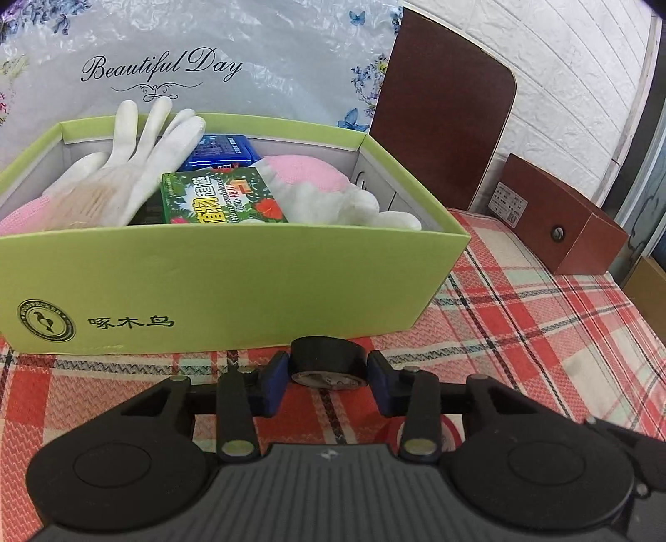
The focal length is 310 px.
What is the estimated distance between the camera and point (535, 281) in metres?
0.329

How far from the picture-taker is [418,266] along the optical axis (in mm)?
160

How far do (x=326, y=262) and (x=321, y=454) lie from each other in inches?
3.57

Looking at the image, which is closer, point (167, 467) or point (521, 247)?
point (167, 467)

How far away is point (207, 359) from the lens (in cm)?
15.8

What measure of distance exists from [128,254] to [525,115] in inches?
21.76

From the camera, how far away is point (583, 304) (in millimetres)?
338

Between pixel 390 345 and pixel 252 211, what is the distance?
12.4 cm

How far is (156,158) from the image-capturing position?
156 mm

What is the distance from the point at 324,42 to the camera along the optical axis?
0.799 ft

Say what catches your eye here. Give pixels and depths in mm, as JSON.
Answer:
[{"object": "black tape roll", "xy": [325, 361], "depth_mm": 137}, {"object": "tablecloth", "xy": [520, 317], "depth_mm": 272}, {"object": "green box", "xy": [250, 288], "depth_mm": 134}]

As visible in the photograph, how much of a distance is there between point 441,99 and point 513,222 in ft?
0.735

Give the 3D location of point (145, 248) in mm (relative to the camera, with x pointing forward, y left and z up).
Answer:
(102, 69, 13)

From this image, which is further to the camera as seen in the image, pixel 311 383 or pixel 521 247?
pixel 521 247

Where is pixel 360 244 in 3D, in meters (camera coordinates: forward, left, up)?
(0.135, -0.014, 0.016)

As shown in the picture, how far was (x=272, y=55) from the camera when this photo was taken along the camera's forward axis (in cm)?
24.0

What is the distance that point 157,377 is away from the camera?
0.140 meters
